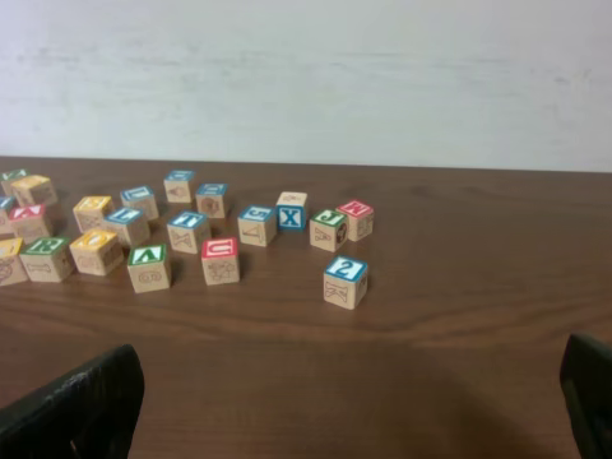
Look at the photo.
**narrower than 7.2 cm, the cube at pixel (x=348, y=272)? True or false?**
true

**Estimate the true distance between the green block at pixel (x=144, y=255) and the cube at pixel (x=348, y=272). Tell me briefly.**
Estimated: 18.0 cm.

